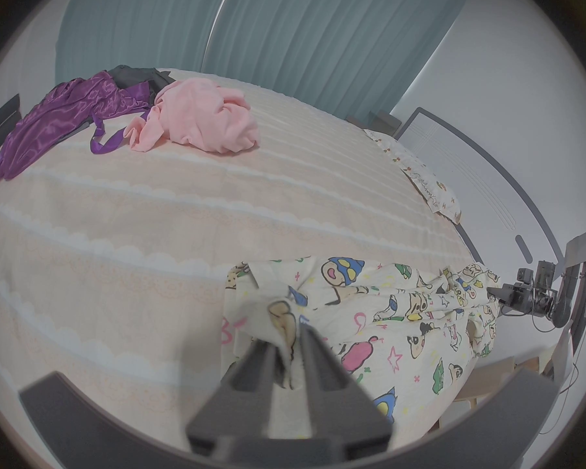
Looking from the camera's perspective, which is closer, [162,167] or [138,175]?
[138,175]

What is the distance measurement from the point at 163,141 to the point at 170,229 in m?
0.173

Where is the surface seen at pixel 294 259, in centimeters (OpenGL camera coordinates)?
(0.2, -2.4, -16.5)

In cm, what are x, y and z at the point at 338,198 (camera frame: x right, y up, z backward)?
(7.6, 6.0, -27.6)

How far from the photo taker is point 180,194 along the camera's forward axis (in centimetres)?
15.6

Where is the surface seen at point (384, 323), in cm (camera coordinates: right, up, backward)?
(8.6, -8.2, -13.3)

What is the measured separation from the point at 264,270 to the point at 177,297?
6.8 centimetres

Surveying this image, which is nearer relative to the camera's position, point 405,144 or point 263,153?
point 263,153

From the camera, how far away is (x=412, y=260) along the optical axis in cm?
27.1

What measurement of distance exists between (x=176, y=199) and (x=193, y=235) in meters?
0.051

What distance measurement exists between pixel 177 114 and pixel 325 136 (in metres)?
0.463

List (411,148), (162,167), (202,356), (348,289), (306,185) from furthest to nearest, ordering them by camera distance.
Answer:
(411,148) → (306,185) → (162,167) → (348,289) → (202,356)

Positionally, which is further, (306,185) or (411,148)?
(411,148)

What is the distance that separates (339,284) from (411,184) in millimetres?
782

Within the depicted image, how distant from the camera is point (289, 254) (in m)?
0.168

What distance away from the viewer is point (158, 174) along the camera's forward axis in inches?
6.24

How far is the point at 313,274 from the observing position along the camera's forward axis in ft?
0.455

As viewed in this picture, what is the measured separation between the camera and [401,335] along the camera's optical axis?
0.131 m

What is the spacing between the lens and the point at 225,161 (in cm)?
21.9

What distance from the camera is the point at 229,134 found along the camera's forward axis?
7.95 inches

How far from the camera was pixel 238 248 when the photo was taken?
14.8cm

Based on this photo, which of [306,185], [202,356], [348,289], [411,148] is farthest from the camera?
[411,148]

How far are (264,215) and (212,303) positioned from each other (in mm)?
108
